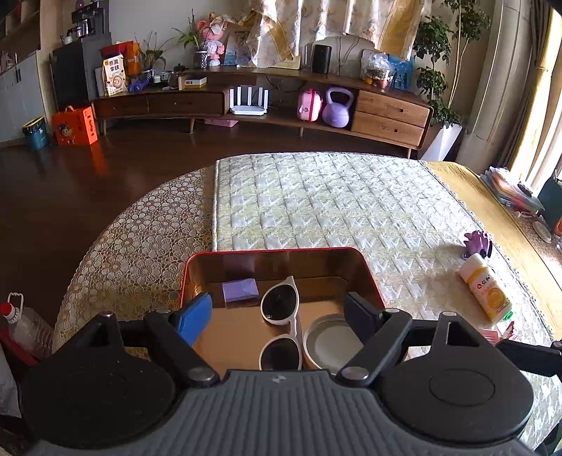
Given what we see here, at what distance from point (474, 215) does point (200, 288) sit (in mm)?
556

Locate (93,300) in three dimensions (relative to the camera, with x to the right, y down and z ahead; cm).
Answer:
(-23.2, 8.4, 26.4)

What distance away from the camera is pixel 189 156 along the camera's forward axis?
151.4 centimetres

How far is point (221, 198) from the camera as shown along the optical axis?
412 mm

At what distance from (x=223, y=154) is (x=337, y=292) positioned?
4.641 ft

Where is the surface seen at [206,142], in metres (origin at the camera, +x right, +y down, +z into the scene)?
(-0.482, -0.616, 1.654)

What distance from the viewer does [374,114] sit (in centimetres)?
145.9

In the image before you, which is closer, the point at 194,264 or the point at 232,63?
the point at 194,264

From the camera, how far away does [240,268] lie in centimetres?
27.6

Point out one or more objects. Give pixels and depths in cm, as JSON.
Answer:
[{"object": "purple block", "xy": [241, 290], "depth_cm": 27.2}, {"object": "red tin tray", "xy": [278, 254], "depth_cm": 26.6}, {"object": "pink comb", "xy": [492, 335], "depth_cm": 24.6}, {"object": "round tin", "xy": [332, 346], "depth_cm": 22.6}, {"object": "wooden sideboard", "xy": [390, 116], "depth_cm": 144.6}, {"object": "purple toy", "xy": [478, 242], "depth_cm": 34.0}]

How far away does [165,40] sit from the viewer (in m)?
1.486

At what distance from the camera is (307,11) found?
122.7 centimetres

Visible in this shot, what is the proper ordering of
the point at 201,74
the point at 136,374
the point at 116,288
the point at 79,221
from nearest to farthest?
the point at 136,374
the point at 116,288
the point at 79,221
the point at 201,74

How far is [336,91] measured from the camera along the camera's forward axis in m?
1.485

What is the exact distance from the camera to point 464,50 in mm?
1103

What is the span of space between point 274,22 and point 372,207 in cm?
155.8

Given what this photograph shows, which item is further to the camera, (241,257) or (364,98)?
(364,98)

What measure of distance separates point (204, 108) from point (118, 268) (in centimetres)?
157.2
